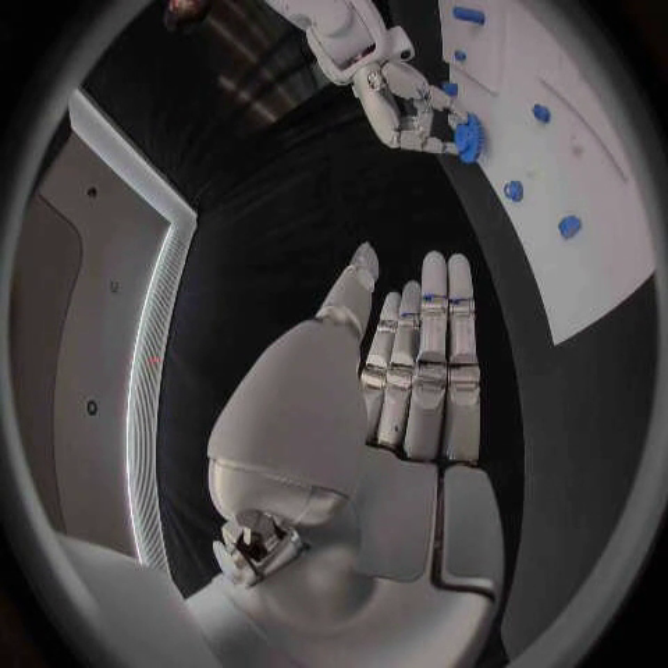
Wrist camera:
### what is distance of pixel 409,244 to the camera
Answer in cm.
About 63.8 cm from the camera.

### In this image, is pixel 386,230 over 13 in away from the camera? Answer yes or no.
Yes

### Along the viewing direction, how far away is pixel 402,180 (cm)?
71.6 cm or so.

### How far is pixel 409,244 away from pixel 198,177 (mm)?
Close to 1534 mm.

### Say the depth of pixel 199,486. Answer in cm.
It's roughly 66.3 cm from the lens.

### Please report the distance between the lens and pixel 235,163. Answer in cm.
It's roughly 104.3 cm from the lens.

